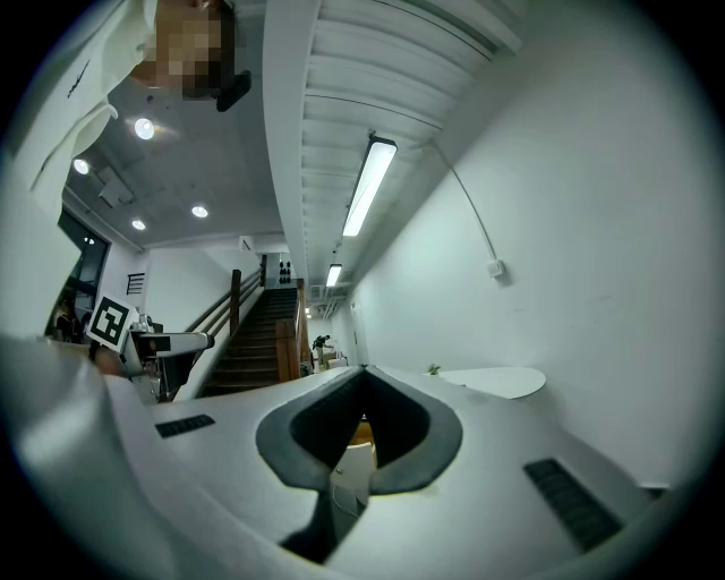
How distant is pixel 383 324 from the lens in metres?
2.684

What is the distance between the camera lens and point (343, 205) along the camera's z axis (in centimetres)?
201.2

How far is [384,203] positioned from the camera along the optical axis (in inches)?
81.62

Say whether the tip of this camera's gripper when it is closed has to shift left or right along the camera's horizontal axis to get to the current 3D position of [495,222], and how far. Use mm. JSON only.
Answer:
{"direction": "right", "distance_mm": 806}

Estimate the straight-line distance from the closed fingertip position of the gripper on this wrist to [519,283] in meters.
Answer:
1.087

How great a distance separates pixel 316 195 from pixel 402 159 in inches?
39.65

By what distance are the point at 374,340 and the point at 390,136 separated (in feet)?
10.056

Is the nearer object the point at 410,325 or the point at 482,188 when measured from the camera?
the point at 482,188

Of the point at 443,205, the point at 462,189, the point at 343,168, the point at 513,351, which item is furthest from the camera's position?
the point at 343,168

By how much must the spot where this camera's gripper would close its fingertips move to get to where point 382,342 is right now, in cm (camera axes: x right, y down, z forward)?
(26.9, 95.2, 264.6)

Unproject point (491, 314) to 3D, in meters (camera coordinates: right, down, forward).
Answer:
(0.807, 0.205, 0.954)

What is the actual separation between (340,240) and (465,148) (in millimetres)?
2216

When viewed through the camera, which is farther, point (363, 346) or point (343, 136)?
point (363, 346)

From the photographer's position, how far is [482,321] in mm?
1020

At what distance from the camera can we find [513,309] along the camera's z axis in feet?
2.634

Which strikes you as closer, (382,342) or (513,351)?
(513,351)

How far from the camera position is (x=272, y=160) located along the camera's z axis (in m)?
1.031

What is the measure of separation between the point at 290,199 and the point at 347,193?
657 millimetres

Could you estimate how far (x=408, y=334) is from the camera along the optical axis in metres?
1.971

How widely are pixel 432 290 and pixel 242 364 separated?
110.64 inches

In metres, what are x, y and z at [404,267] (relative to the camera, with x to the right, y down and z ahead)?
(0.455, -0.178, 1.986)

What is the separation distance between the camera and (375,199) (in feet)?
6.546

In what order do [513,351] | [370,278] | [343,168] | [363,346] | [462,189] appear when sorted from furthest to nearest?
[363,346], [370,278], [343,168], [462,189], [513,351]

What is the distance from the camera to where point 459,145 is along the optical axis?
101.5cm

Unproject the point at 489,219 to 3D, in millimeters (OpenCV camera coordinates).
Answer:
(787, -407, 913)

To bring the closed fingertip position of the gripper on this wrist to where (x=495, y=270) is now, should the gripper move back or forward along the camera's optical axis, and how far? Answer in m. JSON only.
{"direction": "forward", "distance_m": 0.769}

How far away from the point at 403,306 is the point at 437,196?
127.5cm
